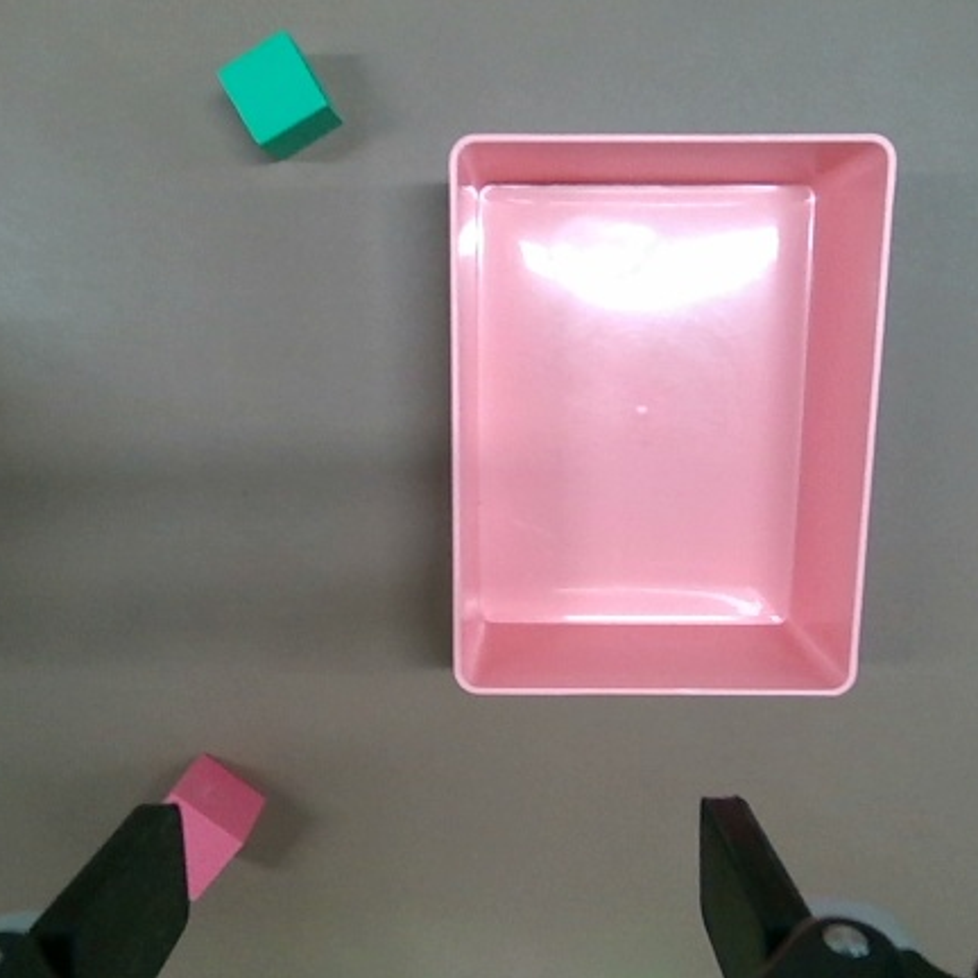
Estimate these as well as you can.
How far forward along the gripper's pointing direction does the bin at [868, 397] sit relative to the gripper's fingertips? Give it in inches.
13.4
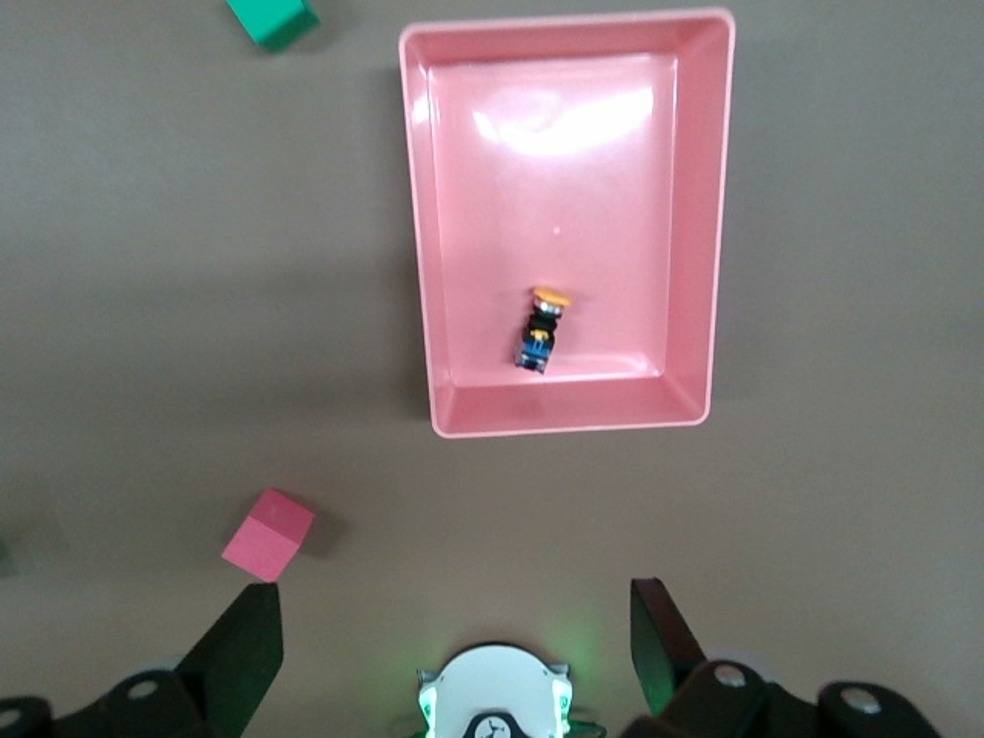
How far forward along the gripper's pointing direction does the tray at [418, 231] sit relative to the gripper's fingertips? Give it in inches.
12.6
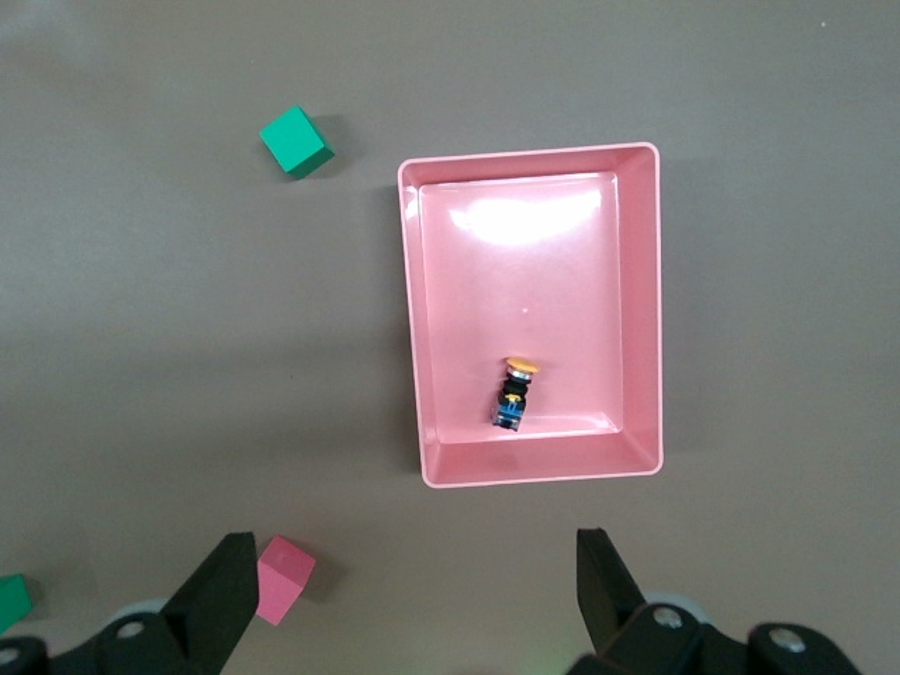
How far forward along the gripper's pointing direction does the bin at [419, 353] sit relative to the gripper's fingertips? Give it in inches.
15.6
